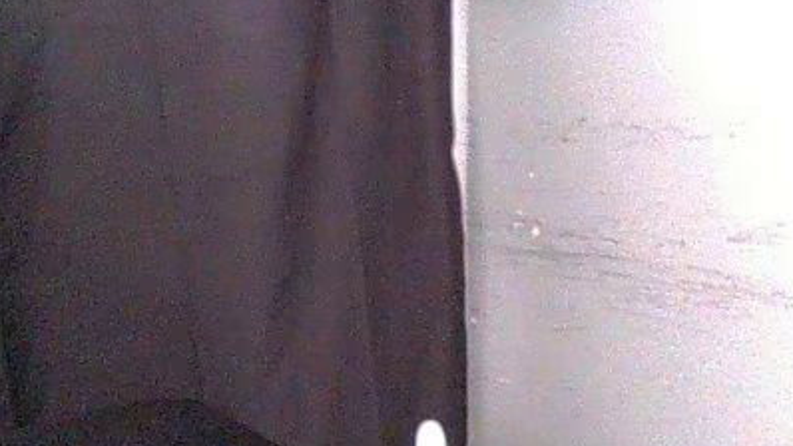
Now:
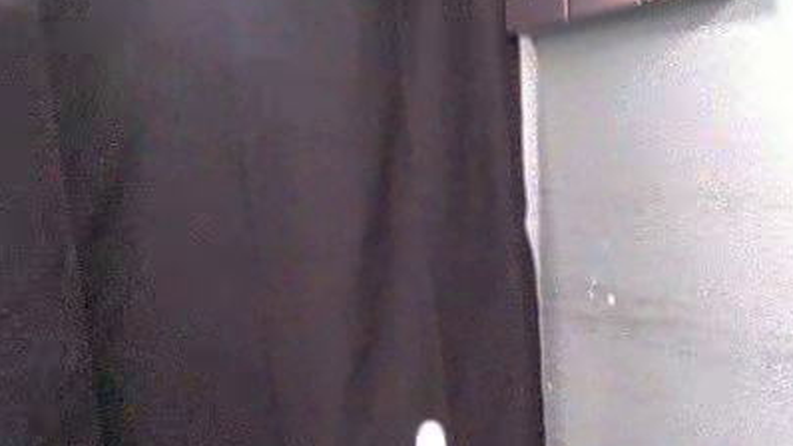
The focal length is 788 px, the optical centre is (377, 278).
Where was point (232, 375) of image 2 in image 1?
[147, 304]
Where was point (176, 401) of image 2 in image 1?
[88, 330]
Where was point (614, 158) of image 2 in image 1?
[543, 86]
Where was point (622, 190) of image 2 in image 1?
[550, 119]
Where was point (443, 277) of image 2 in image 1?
[368, 207]
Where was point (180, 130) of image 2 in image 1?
[88, 43]
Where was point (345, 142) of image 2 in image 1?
[267, 62]
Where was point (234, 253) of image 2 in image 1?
[148, 177]
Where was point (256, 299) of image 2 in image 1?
[172, 225]
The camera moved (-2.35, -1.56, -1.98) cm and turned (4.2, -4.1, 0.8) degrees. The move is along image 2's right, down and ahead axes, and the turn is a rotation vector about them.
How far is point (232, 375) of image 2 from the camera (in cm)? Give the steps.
Match in image 1: (147, 304)
Lens distortion: small
Without the rotation = (147, 304) rotated by (-4.2, 4.1, -0.8) degrees = (207, 364)
Shift in x = 207 - 232 = -25 px
Pixels from centre = 207 - 377 = -170 px
Depth = (focal length * move right - pixels from centre * move ahead) / shift = (788 * (-2.35) - (-170) * (-1.98)) / (-25) = (-1851.8 - 336.6) / (-25) = -2188.4 / (-25) = 87.5 cm
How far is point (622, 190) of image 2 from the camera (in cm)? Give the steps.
Match in image 1: (550, 119)
Lens distortion: small
Without the rotation = (550, 119) rotated by (-4.2, 4.1, -0.8) degrees = (606, 173)
Shift in y = 173 - 190 = -17 px
Pixels from centre = 173 - 278 = -105 px
Depth = (focal length * move down - pixels from centre * move ahead) / shift = (788 * (-1.56) - (-105) * (-1.98)) / (-17) = (-1229.28 - 207.9) / (-17) = -1437.18 / (-17) = 84.5 cm
